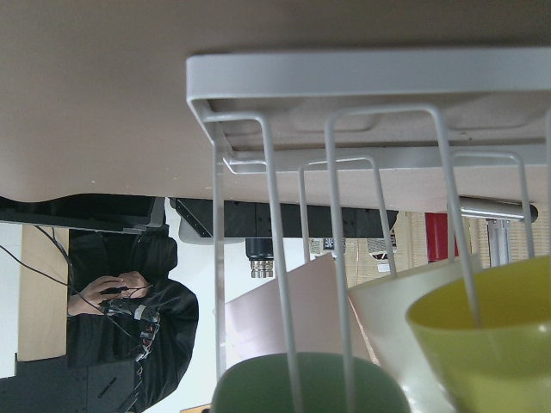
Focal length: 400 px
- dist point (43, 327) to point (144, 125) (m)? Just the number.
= 0.861
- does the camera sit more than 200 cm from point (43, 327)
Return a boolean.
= false
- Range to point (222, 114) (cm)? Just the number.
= 15.4
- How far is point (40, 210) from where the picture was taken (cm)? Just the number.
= 41.6
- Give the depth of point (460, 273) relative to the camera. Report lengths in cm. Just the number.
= 19.3
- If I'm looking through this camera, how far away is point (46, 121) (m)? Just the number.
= 0.193
